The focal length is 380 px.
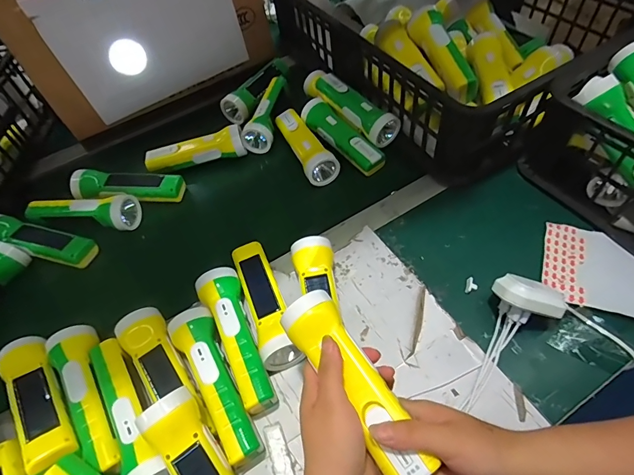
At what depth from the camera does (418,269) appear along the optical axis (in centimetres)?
49.0

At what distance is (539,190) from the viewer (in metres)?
0.537

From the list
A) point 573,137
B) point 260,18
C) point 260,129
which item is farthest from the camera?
point 260,18

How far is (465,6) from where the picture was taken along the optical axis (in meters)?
0.846

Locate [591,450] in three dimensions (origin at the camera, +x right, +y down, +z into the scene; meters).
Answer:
(0.192, 0.149, 0.265)

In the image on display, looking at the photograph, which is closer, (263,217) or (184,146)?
(184,146)

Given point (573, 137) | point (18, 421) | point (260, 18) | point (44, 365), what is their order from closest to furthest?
point (18, 421), point (44, 365), point (573, 137), point (260, 18)

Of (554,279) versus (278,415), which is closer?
(278,415)

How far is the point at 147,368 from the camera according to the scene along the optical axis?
0.415 meters

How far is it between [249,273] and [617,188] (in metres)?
0.460

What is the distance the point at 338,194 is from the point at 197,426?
45.2 cm

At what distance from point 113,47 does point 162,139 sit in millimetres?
187

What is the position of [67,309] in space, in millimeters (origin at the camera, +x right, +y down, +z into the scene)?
(-390, 112, 593)

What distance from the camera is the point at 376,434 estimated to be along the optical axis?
0.903 ft

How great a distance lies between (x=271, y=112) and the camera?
660 millimetres

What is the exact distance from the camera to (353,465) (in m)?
0.272

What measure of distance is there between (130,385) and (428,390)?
0.319 meters

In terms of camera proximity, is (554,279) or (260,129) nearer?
(554,279)

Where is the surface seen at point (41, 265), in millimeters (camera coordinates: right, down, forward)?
(-412, 42, 567)

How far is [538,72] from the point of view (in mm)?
574

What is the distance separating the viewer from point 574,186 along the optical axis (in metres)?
0.505

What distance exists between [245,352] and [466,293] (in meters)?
0.272

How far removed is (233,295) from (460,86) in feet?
1.306
